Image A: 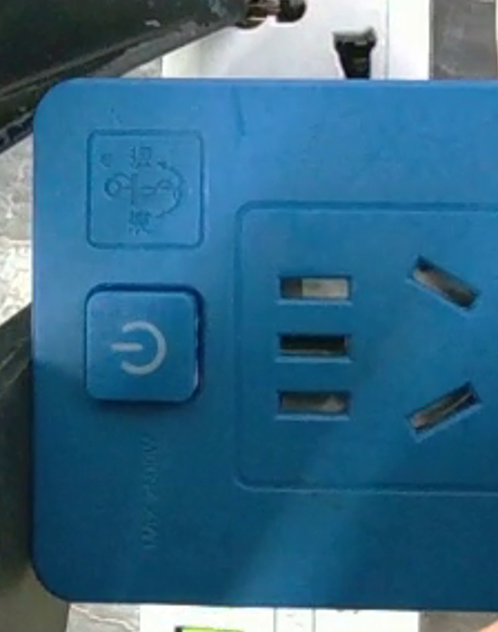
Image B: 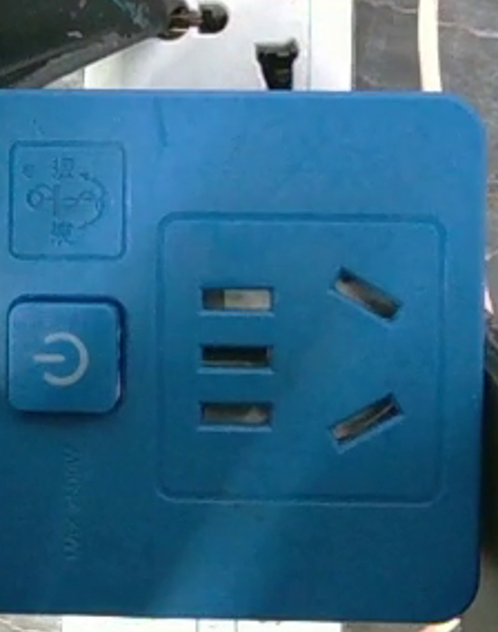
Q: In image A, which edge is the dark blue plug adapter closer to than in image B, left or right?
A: right
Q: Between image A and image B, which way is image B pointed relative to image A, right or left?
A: right
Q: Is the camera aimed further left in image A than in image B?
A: yes
